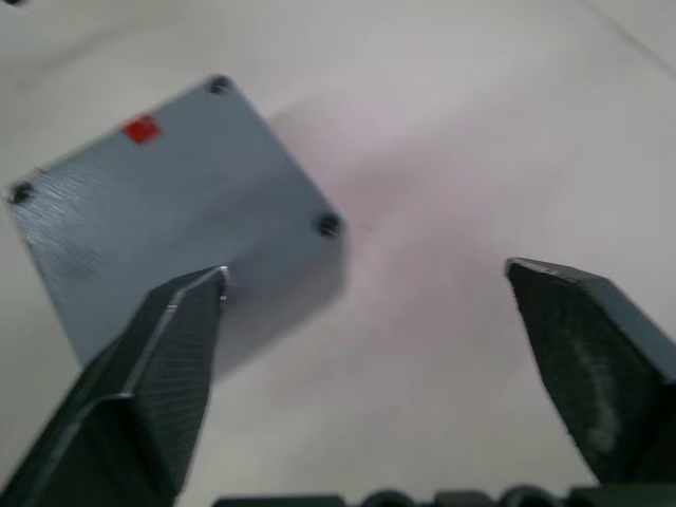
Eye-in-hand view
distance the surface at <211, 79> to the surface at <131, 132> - 3.1 centimeters.
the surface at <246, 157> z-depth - 12.5 centimeters.
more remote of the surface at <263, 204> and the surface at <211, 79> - The surface at <211, 79>.
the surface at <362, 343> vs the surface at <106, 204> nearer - The surface at <106, 204>.
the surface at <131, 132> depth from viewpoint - 13.0 centimeters.
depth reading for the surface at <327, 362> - 14.7 centimeters.
